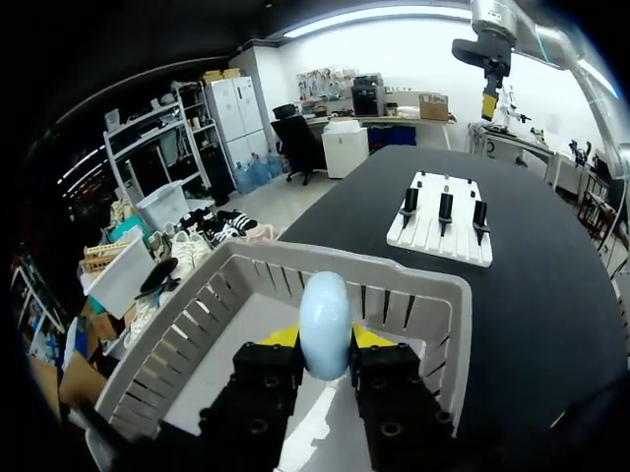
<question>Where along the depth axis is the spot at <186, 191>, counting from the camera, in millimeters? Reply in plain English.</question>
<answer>The camera is separated from the spot at <186, 191> by 2369 millimeters.</answer>
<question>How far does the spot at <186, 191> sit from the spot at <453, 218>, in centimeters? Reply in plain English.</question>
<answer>Going straight from the spot at <453, 218> to the spot at <186, 191> covers 314.0 centimeters.</answer>
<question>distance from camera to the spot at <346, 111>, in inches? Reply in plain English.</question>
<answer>Looking through the camera, the spot at <346, 111> is about 108.9 inches away.</answer>
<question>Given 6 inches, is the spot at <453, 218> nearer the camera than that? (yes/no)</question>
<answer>no</answer>
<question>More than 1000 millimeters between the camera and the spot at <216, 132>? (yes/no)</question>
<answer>yes</answer>
